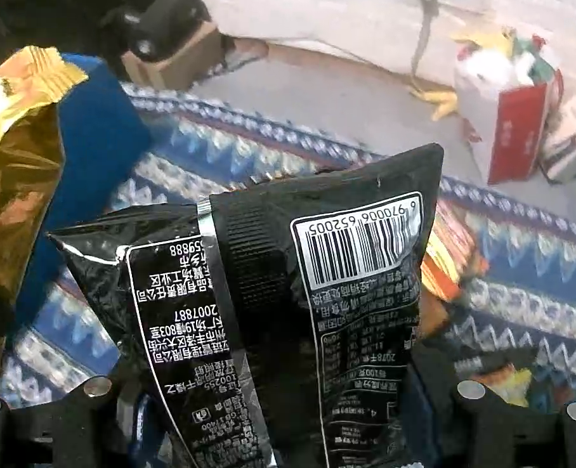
| camera depth of pixel (273, 210) (inches) | 3.0 |
| pixel (54, 312) to pixel (151, 300) depth separation (inches) | 8.8 |
| pixel (349, 308) distance from viewpoint (inches) | 3.1 |
| measured depth of pixel (562, 261) (inches) | 10.7 |
